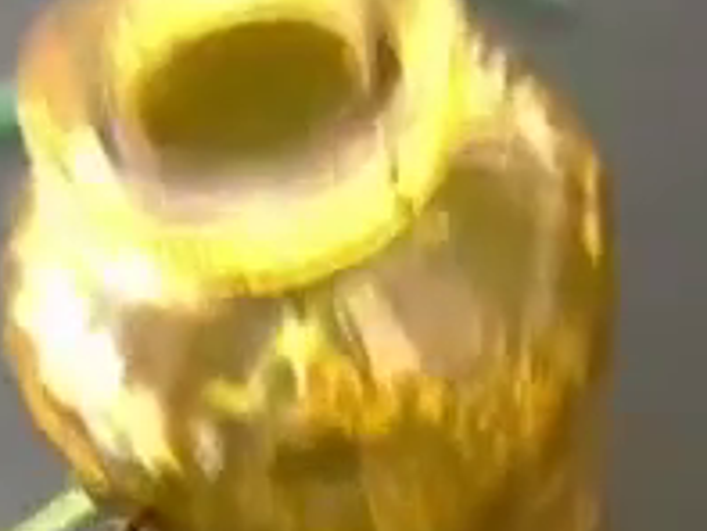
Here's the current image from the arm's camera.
depth of pixel 98,385 ... 10.0 cm.
pixel 529,435 depth value ... 10.5 cm.
pixel 468,403 camera distance ... 10.0 cm.
pixel 662,263 depth from viewpoint ... 19.5 cm.
direct distance pixel 1,84–pixel 550,432 ... 16.5 cm.
pixel 532,55 camera depth ... 22.2 cm.
pixel 550,432 observed depth ... 10.9 cm.
